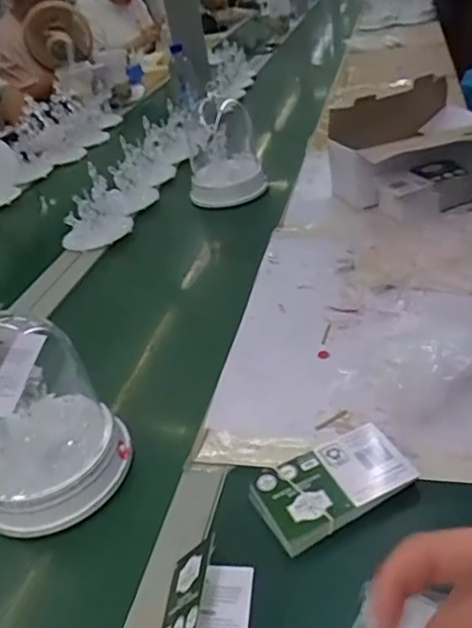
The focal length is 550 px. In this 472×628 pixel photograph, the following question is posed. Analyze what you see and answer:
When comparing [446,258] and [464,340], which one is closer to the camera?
[464,340]

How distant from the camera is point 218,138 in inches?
41.45

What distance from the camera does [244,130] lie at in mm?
1091

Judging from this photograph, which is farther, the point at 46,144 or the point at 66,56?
the point at 66,56

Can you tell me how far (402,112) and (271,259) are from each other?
36.9cm

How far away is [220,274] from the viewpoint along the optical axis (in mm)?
1168

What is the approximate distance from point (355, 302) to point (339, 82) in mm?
1438

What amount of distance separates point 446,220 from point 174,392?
62.4 cm

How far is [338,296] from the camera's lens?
28.47 inches

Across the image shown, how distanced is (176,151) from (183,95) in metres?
0.194

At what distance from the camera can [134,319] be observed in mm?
1084

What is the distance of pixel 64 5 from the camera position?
174.8cm

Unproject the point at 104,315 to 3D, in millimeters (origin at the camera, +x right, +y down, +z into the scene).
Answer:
(-254, 4, 1052)

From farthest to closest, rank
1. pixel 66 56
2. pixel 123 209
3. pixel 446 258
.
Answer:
pixel 66 56 > pixel 123 209 > pixel 446 258

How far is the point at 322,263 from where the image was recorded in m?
0.798

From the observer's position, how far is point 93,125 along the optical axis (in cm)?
158.2

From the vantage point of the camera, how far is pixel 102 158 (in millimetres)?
1645

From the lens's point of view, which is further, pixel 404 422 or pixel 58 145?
pixel 58 145

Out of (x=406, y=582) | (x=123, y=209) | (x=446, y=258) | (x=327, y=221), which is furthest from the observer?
(x=123, y=209)

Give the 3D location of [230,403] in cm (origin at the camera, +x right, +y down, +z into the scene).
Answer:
(-0.6, 9.7, 58.7)

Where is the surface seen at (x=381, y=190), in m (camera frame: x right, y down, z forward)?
(0.228, -0.194, 0.866)

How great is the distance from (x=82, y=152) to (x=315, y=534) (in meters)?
1.321

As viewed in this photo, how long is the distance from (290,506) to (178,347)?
0.707 metres
